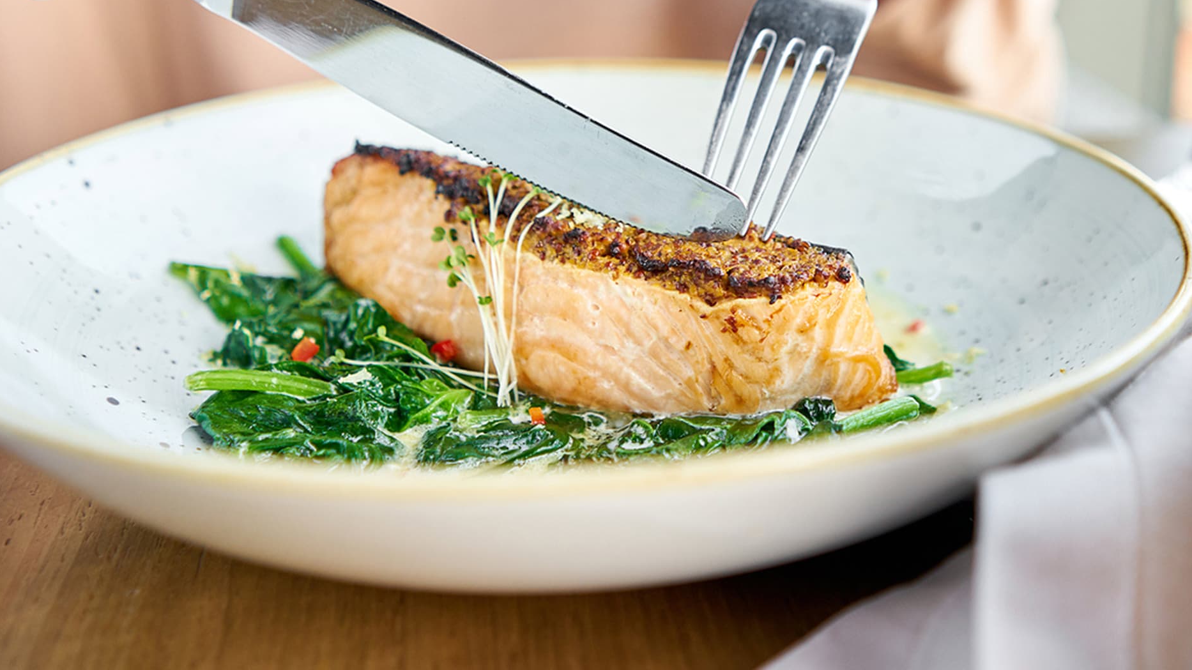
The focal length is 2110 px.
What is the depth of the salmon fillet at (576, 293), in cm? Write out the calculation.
Edges: (325, 236), (895, 372)
Actual size ≈ 12.4 cm
Size in pixels = √((895 - 325)² + (372 - 236)²) = 586 px
Depth = focal length · actual size / size in pixels = 2110 · 12.4 / 586 = 44.6 cm
